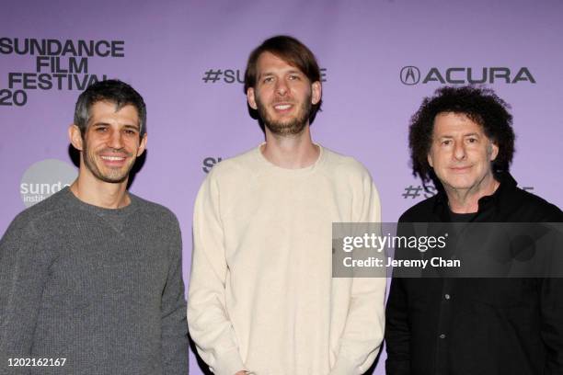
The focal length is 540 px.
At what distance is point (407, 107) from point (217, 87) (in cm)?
97

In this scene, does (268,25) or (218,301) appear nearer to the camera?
(218,301)

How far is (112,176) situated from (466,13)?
1932 millimetres

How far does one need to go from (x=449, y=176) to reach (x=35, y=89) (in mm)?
2085

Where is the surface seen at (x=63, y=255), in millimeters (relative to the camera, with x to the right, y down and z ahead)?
(-777, 241, 1906)

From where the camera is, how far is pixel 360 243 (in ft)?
7.13

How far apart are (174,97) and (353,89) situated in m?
0.92

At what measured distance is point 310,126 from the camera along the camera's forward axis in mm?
2736

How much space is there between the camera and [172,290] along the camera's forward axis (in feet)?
7.32

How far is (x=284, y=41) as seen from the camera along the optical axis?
7.61ft

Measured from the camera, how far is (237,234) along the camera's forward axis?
2152mm

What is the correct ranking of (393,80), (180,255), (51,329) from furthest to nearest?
(393,80) → (180,255) → (51,329)

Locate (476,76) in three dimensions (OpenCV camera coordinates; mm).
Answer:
(993, -566, 2734)

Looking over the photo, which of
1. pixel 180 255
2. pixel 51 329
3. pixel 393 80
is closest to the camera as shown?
pixel 51 329

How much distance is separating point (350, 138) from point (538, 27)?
1.12 metres

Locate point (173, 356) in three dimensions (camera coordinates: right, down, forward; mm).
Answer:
(-439, 686, 2176)

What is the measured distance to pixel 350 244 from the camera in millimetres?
2156

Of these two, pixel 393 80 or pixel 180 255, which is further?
pixel 393 80

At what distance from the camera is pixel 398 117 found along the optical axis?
2.73 meters

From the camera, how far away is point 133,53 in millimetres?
2748

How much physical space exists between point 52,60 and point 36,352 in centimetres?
156

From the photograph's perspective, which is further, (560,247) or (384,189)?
(384,189)

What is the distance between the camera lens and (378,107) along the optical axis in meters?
2.73
